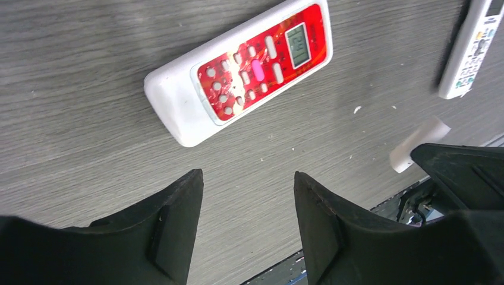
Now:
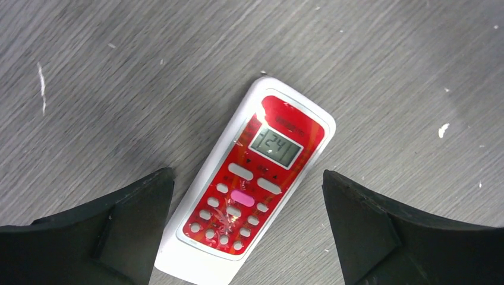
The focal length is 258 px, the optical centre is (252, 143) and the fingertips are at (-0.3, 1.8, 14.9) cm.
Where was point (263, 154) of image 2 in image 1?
[289, 45]
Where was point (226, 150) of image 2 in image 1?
[273, 22]
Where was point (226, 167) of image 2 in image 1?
[264, 36]
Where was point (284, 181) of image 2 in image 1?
[287, 76]
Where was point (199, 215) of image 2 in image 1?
[220, 64]
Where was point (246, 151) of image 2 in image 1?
[282, 34]
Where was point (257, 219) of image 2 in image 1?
[254, 95]
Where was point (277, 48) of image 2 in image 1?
out of view
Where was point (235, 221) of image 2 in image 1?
[241, 86]
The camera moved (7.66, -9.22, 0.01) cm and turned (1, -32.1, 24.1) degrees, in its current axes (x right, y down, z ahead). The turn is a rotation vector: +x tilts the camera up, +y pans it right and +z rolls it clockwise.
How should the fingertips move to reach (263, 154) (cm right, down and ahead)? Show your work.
Same point in image 1: (289, 45)
Lens distortion: small
Without the rotation = (289, 45) rotated by (-1, 32.1, -24.1) degrees = (403, -14)
Shift in y = -14 - 154 = -168 px
Pixels from centre = -14 - 143 = -157 px
Depth = (focal length × move down - pixels from centre × move ahead) / shift = (258 × (-9.22) - (-157) × 0.01) / (-168) = (-2378.76 - (-1.57)) / (-168) = -2377.19 / (-168) = 14.1 cm
Right of the camera = (x - centre x) × depth / focal length = (263 - 252) × 14.1 / 258 = 0.6 cm
Down from the camera = (y - centre y) × depth / focal length = (154 - 143) × 14.1 / 258 = 0.6 cm
From the fingertips = (right, down, depth) - fingertips = (0.6, 0.6, 14.1) - (-0.3, 1.8, 14.9) = (0.9, -1.2, -0.8) cm
Is that point where the fingertips would close? maybe
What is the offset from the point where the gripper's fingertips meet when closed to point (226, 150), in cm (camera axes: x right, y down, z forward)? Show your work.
Same point in image 1: (273, 22)
Lens distortion: small
Without the rotation = (273, 22) rotated by (-1, 32.1, -24.1) degrees = (371, -23)
Shift in y = -23 - 150 = -173 px
Pixels from centre = -23 - 143 = -166 px
Depth = (focal length × move down - pixels from centre × move ahead) / shift = (258 × (-9.22) - (-166) × 0.01) / (-173) = (-2378.76 - (-1.66)) / (-173) = -2377.1 / (-173) = 13.7 cm
Right of the camera = (x - centre x) × depth / focal length = (226 - 252) × 13.7 / 258 = -1.4 cm
Down from the camera = (y - centre y) × depth / focal length = (150 - 143) × 13.7 / 258 = 0.4 cm
From the fingertips = (right, down, depth) - fingertips = (-1.4, 0.4, 13.7) - (-0.3, 1.8, 14.9) = (-1.1, -1.4, -1.2) cm
Is that point where the fingertips would close? maybe
